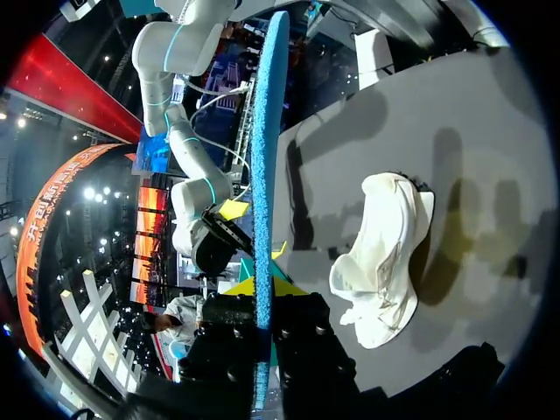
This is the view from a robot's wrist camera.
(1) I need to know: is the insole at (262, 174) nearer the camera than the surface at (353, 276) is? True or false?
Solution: True.
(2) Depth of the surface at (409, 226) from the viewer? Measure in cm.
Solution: 18.6
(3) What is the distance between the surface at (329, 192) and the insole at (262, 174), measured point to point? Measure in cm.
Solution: 45.1
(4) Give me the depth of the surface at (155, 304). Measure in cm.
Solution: 462.8
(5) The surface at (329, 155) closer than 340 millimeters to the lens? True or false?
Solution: False.
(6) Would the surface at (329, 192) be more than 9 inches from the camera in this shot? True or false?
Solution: True.
